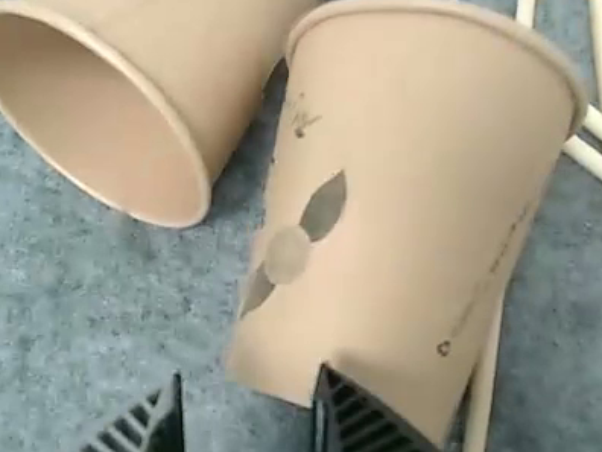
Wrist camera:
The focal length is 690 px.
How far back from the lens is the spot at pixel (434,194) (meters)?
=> The camera is 0.132 m from the spot at pixel (434,194).
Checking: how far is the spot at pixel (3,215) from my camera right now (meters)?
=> Approximately 0.185 m.
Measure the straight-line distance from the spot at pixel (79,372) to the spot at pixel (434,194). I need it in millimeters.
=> About 97 mm.
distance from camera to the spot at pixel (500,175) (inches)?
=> Looks like 5.3 in.
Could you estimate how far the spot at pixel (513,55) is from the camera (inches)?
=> About 5.2 in.
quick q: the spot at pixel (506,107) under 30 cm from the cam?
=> Yes
